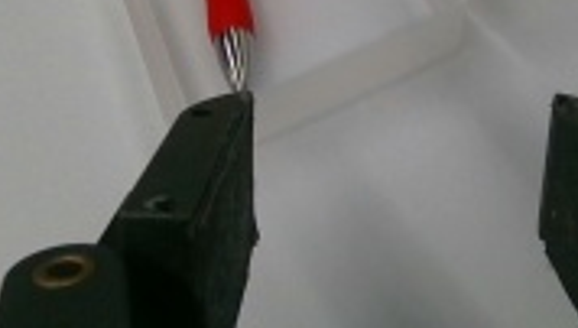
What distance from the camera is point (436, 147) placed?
6.29 inches

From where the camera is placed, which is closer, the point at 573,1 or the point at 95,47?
the point at 573,1

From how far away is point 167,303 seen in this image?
75mm

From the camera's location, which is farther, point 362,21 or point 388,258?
point 362,21

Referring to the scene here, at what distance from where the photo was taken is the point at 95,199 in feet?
0.572

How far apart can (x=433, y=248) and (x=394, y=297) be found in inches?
0.52

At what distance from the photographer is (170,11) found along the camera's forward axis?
19.4 cm

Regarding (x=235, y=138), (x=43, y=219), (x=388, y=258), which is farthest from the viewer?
(x=43, y=219)

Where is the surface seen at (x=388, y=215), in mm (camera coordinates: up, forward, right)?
(-11, 156, 22)

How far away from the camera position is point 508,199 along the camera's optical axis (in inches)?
5.95

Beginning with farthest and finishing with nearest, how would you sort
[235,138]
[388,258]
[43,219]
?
[43,219] > [388,258] > [235,138]

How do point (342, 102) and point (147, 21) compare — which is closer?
point (342, 102)

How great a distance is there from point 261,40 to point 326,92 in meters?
0.025

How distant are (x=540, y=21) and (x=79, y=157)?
0.119 meters

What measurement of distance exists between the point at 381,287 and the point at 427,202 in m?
0.021

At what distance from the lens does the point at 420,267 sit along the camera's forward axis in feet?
0.491

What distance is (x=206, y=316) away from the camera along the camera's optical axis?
0.075 meters

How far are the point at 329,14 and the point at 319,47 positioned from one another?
0.033 ft

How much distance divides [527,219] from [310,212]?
47mm

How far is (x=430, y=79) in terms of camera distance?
0.167 m

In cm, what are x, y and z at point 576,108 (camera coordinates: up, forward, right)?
(0.7, 9.2, 3.8)

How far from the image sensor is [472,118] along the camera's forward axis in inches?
6.31

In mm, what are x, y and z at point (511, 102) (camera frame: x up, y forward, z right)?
(14, 160, 51)
